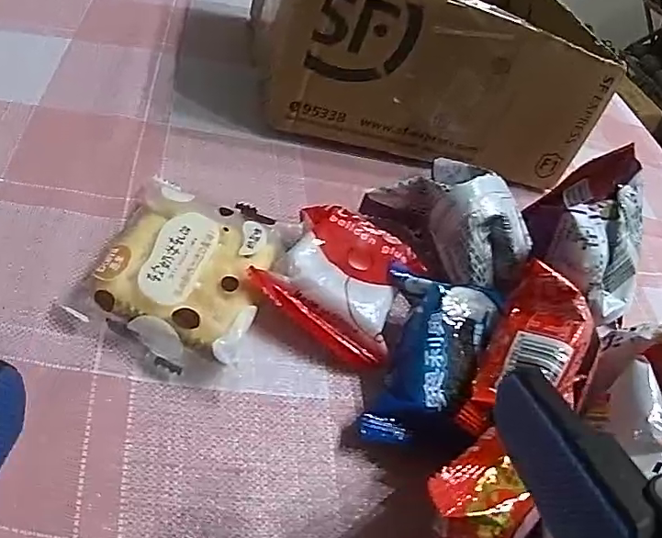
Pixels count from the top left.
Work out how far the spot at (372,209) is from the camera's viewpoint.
Looks like 32.4 cm.

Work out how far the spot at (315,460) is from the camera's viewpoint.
Looks like 22.3 cm.

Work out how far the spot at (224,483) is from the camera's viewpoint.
Looks like 20.3 cm.

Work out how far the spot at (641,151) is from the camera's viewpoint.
Looks like 58.3 cm.

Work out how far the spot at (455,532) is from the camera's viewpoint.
Looks like 17.4 cm.

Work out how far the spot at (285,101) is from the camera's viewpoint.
Looks like 33.5 cm.

